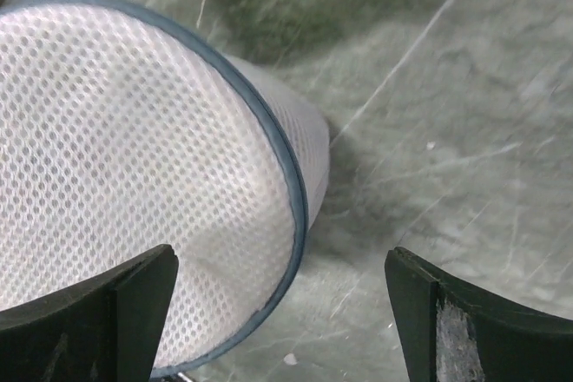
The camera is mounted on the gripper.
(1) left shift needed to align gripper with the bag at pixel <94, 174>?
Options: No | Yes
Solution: Yes
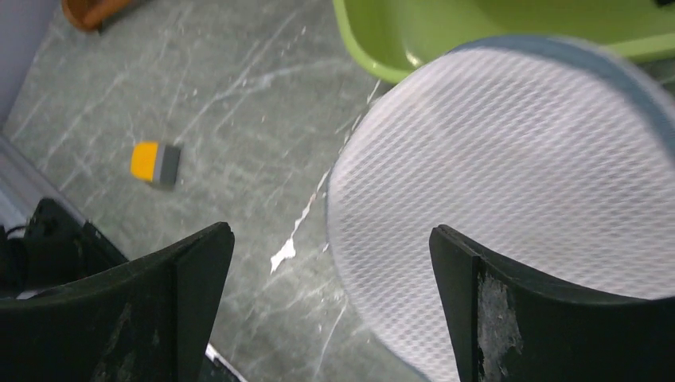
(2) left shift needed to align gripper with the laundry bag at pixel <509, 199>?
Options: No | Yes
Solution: No
